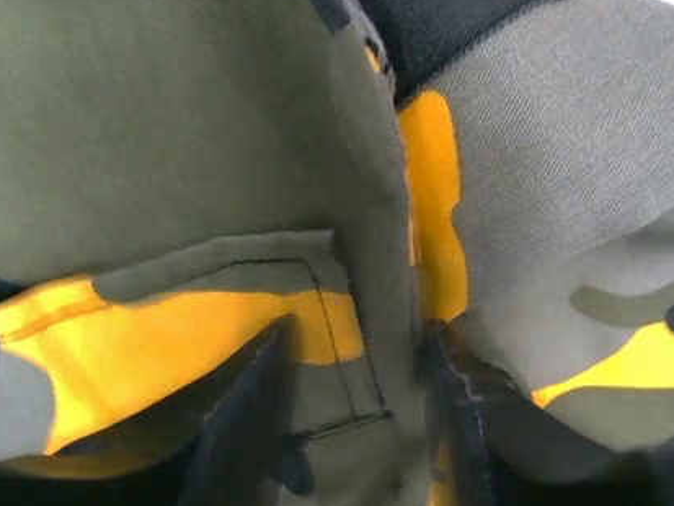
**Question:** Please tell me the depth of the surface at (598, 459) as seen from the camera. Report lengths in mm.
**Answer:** 69

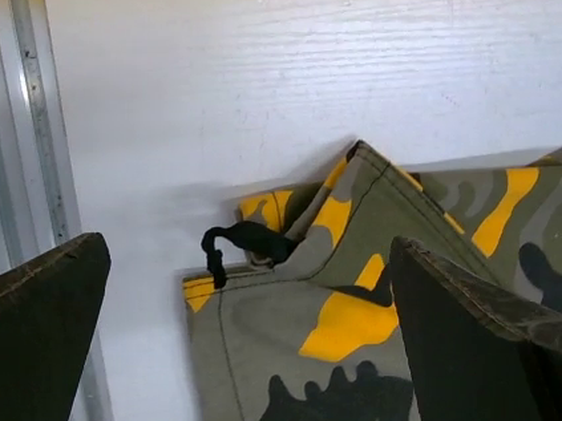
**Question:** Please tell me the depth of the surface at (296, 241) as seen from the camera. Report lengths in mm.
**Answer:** 278

